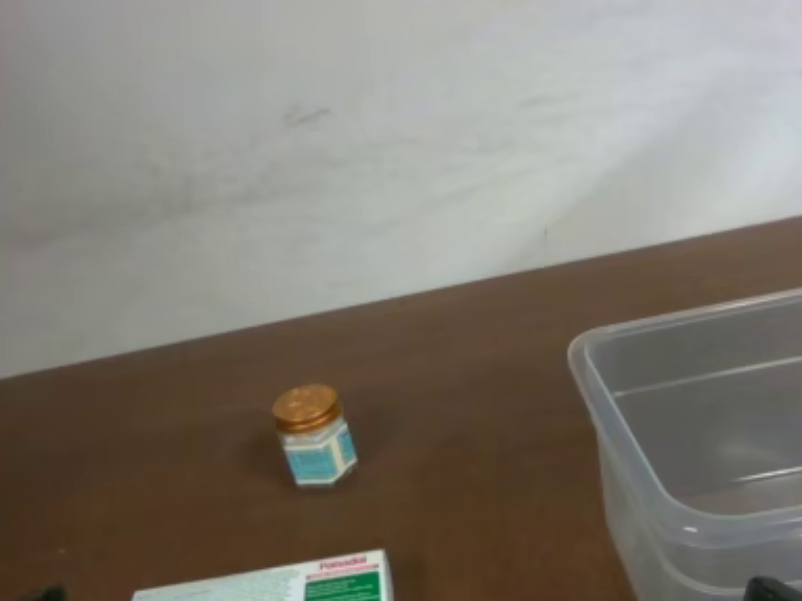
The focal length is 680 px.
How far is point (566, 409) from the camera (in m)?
0.431
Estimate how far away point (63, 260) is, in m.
0.607
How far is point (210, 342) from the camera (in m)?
0.629
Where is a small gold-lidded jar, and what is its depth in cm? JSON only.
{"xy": [310, 415], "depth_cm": 38.9}
